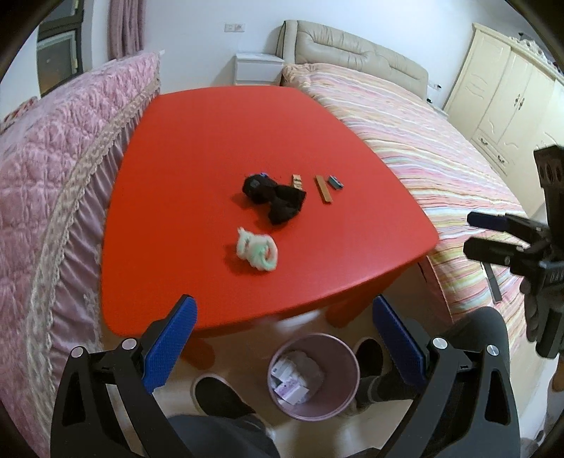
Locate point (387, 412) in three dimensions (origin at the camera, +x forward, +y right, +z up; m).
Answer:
(0.502, 0.354, -0.595)

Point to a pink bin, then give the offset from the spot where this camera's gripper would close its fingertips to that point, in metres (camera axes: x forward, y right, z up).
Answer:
(314, 377), offset (0.407, 0.087, -0.370)

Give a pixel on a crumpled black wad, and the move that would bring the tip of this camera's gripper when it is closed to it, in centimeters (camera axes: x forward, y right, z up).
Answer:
(275, 199), offset (12.5, -1.0, 8.2)

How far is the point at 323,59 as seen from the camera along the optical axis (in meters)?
1.271

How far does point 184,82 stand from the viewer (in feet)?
4.585

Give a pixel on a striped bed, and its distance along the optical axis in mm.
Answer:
(441,148), 836 mm

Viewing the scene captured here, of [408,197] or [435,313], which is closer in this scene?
[408,197]

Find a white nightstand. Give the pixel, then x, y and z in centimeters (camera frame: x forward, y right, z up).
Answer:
(257, 69), at (122.2, -19.5, 124.3)

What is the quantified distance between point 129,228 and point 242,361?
509 mm

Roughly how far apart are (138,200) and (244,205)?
0.161 meters

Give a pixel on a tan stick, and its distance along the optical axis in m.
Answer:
(323, 189), 0.325 m

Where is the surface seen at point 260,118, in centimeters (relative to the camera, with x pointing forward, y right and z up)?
(45.5, -5.6, 28.6)

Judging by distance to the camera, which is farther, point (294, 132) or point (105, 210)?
point (294, 132)

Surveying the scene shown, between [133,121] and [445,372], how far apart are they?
0.656 meters

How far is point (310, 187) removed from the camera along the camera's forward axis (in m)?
0.329

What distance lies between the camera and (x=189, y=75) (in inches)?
53.55

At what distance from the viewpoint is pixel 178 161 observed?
319 millimetres

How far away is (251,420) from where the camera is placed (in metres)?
0.376

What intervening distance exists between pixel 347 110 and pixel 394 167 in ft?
1.377

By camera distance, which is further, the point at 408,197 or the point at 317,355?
the point at 317,355

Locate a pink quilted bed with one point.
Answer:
(53, 176)

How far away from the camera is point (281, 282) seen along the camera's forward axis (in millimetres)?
229

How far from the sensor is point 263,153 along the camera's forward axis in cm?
36.5
